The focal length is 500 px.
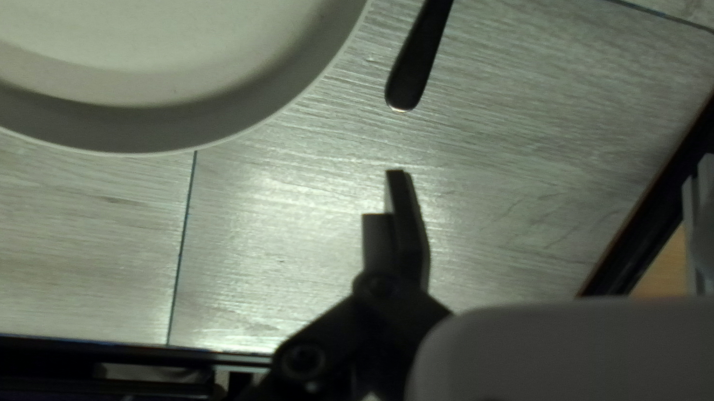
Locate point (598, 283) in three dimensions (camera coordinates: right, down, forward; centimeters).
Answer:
(19.1, 6.6, 40.3)

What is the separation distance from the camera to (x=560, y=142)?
0.330 meters

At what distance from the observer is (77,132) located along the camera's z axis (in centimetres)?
25.9

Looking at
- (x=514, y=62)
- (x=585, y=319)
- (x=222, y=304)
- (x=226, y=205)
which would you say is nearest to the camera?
(x=585, y=319)

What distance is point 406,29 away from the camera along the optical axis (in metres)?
0.272

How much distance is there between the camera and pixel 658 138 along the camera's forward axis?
0.340 metres

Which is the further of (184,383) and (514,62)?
(184,383)

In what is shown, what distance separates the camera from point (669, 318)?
8.1 centimetres

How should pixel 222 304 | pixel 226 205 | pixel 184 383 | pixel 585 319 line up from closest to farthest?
pixel 585 319, pixel 226 205, pixel 222 304, pixel 184 383

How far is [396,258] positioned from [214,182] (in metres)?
0.215

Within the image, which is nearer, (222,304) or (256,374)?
(222,304)

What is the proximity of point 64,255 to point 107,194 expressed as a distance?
0.058m

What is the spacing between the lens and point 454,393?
2.87 inches

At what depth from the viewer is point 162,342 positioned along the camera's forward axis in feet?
1.239

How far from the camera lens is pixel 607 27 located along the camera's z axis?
0.950ft

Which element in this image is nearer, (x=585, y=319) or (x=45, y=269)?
(x=585, y=319)

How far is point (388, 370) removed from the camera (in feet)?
0.356

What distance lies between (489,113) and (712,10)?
0.140 meters

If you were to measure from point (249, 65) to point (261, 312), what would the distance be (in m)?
0.189

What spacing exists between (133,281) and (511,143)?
268mm

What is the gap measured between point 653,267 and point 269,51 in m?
0.332

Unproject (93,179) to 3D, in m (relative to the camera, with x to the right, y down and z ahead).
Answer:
(-0.155, -0.013, 0.293)

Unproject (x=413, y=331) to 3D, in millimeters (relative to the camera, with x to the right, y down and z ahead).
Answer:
(11, 25, 97)
